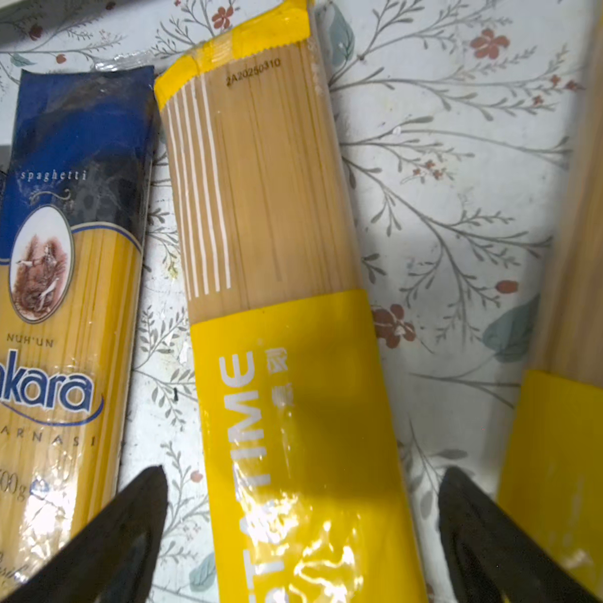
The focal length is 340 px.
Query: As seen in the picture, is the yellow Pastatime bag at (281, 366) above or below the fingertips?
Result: above
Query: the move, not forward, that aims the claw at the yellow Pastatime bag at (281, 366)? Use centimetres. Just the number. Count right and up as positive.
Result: (-0.7, 0.3)
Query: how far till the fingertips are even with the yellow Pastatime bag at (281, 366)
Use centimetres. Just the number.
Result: 4.7
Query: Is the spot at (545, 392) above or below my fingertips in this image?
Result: above
